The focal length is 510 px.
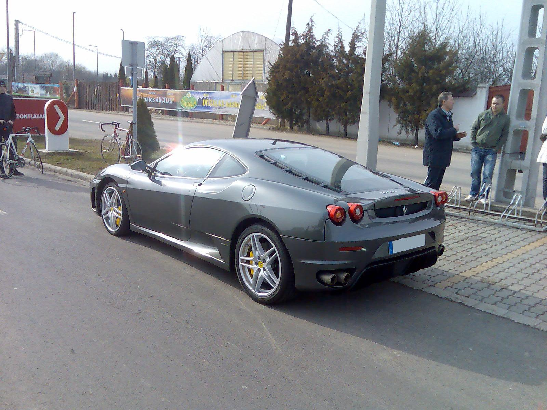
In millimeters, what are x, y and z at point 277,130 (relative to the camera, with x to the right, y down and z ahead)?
(192, -4016, 27453)

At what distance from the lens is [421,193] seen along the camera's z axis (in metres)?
4.58

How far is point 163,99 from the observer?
117 feet

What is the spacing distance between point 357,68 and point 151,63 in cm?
5662

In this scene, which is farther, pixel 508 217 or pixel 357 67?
pixel 357 67

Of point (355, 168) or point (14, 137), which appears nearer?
point (355, 168)

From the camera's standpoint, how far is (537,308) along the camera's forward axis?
4.51 metres

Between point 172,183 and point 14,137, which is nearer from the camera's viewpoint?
point 172,183

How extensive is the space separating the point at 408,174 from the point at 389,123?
37.4 feet

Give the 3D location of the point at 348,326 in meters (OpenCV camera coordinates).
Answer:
(0.59, 0.96, 4.05)

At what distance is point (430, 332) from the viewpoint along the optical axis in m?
4.01

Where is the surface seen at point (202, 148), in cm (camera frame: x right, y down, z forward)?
(-76, -60, 545)

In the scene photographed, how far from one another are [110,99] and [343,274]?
130 ft

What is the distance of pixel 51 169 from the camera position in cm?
1179

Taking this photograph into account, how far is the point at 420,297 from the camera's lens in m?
4.74

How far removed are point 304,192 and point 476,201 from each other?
17.7ft

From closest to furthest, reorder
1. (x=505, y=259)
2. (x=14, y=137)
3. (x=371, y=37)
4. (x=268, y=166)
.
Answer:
(x=268, y=166) → (x=505, y=259) → (x=371, y=37) → (x=14, y=137)

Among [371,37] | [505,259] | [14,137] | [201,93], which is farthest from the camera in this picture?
[201,93]

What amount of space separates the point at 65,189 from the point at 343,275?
23.8 ft

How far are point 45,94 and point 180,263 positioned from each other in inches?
1971

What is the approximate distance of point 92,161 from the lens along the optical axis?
41.4ft

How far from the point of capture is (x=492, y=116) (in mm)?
8328

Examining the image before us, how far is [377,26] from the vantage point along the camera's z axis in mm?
7668
